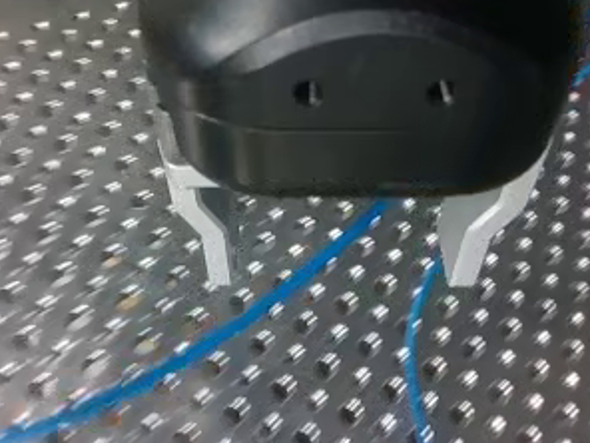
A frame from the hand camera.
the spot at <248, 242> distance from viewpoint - 26.2 cm
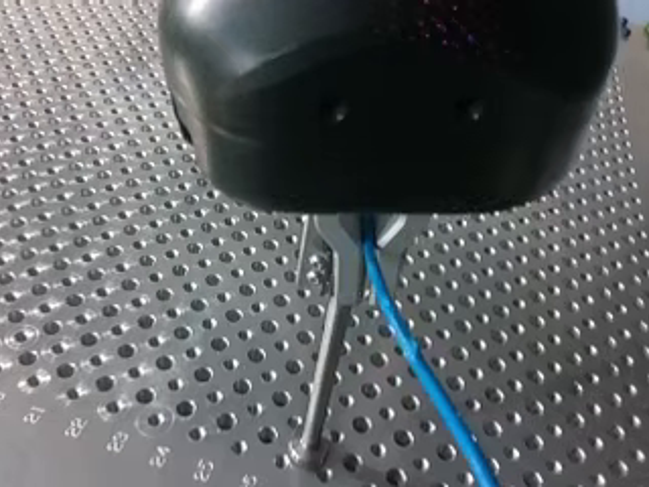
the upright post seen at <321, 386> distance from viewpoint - 23.8 cm
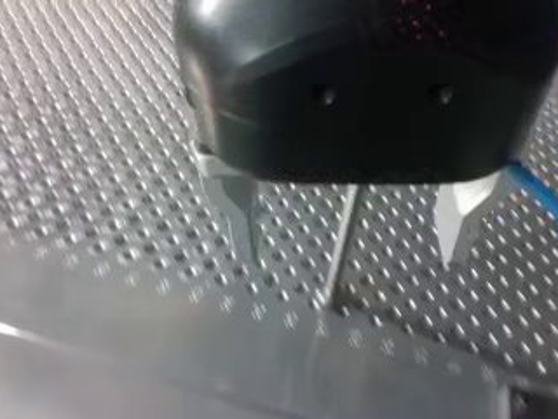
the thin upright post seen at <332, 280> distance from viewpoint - 31.7 cm
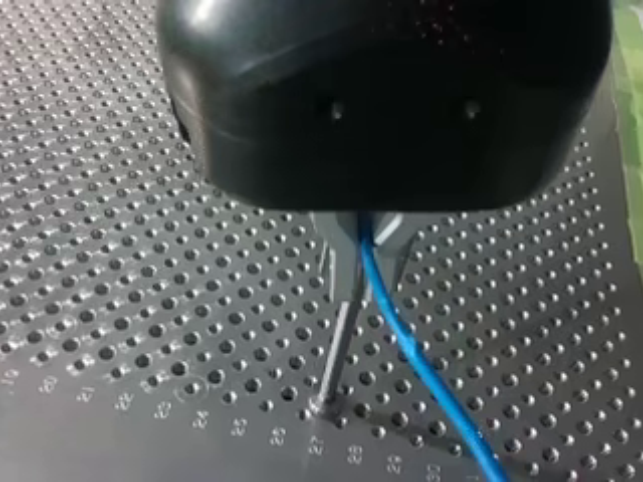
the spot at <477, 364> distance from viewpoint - 35.1 cm
